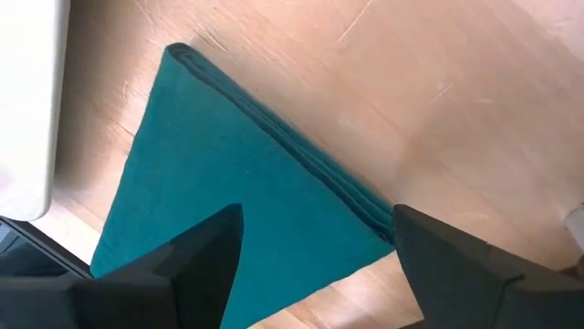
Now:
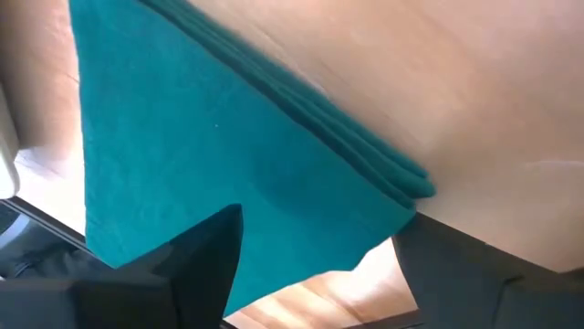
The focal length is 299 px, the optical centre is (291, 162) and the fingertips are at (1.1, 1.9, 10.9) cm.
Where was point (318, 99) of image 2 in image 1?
[324, 155]
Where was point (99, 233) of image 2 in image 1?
[108, 257]
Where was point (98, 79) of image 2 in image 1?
[155, 130]
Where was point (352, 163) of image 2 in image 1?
[347, 203]
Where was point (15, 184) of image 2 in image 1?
[44, 207]
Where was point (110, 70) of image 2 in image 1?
[168, 126]
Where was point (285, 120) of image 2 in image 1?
[302, 171]
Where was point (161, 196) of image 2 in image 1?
[179, 226]
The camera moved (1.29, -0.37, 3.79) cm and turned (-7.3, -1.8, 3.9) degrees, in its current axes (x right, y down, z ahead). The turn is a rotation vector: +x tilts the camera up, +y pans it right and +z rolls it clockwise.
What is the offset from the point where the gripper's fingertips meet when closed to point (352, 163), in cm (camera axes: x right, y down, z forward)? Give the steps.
Same point in image 1: (347, 203)
Lens distortion: small
Corrected for the turn = (347, 203) rotated by (7.3, 1.8, -3.9) degrees = (358, 161)
Disparity in x = 358 - 352 = 6 px, too small to triangulate
Depth by eye ≈ 9.7 cm
Right of the camera = (x - centre x) × depth / focal length = (352 - 291) × 9.7 / 299 = 2.0 cm
Down from the camera = (y - centre y) × depth / focal length = (163 - 162) × 9.7 / 299 = 0.0 cm
From the fingertips = (right, down, depth) - fingertips = (2.0, 0.0, 9.7) - (1.1, 1.9, 10.9) = (0.9, -1.9, -1.2) cm
Is that point where the fingertips would close? no
